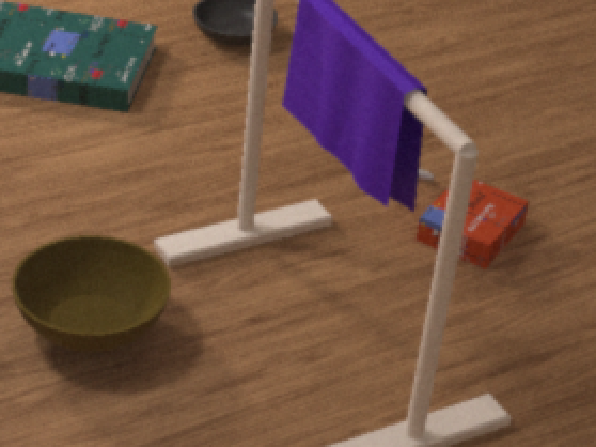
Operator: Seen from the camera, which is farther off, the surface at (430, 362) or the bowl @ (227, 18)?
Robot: bowl @ (227, 18)
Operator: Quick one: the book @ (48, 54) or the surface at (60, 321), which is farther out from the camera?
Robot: book @ (48, 54)
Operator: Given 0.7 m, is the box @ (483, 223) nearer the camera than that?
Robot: Nope.
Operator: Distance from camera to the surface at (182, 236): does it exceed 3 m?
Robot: Nope.
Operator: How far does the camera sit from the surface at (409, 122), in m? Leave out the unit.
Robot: 1.12
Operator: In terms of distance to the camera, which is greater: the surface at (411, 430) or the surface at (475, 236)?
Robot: surface at (475, 236)
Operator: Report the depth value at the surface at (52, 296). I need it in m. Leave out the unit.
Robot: 1.28
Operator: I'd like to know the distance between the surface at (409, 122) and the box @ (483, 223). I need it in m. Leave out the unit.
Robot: 0.29
